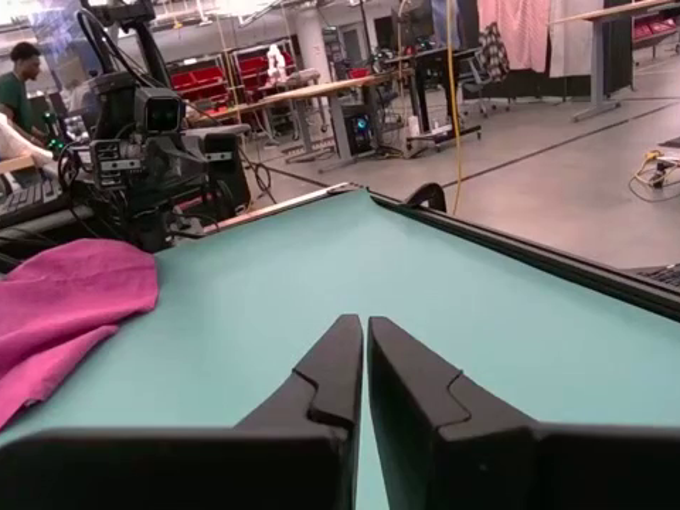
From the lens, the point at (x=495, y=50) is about 5000mm away.
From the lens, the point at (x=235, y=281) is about 583mm away.
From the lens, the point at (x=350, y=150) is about 4650mm away.
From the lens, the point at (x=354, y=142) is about 4666mm away.
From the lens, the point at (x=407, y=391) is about 69mm away.
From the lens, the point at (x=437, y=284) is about 491mm away.
